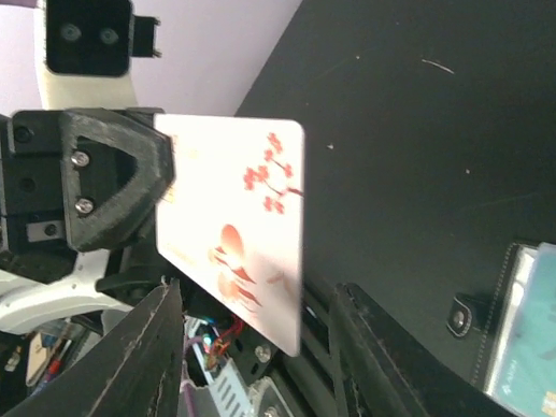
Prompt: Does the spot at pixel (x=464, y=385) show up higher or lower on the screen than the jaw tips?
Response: lower

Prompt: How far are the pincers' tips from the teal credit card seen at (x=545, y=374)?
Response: 213 mm

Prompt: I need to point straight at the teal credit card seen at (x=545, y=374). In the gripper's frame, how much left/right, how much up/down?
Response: 154 mm right, 125 mm down

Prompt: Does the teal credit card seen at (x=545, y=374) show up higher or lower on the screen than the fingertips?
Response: lower

